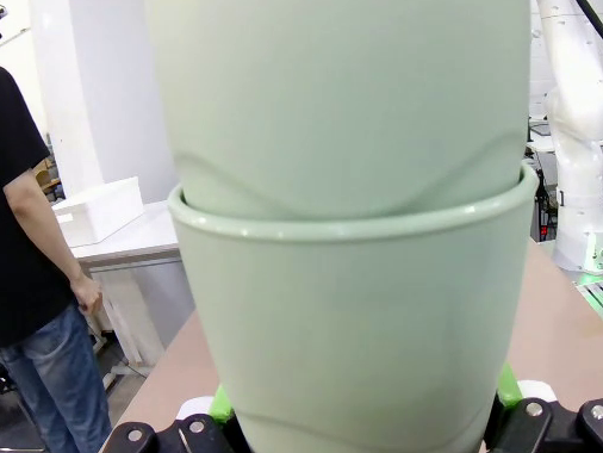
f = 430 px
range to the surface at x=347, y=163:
2.4 inches
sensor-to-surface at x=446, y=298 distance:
2.7 inches
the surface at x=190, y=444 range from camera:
3.7 inches
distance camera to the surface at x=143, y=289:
82.2 inches
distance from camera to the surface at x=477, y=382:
3.2 inches
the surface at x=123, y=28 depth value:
81.3 inches
